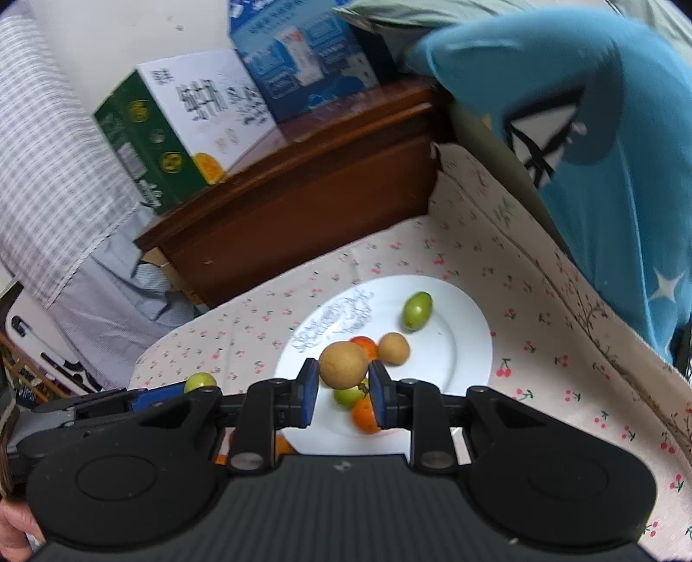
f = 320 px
In the real scene, the point at column 245, row 241 and the point at column 381, row 122 are separated by 252mm, point to point.
The depth of the tan longan at column 343, row 365 is 141mm.
The camera's distance to the point at column 171, row 339 comes out to 485mm.
Along the camera's viewing axis, the point at column 254, row 269 is 483mm out.
The camera is separated from the point at column 569, row 371 by 195mm.
The distance from the camera to the point at column 245, row 241 is 450mm.
Of the two, the point at column 580, row 290 and the point at column 381, row 122, the one nearest the camera is the point at column 580, row 290.
The scene depth at the point at column 102, row 314 is 582mm.
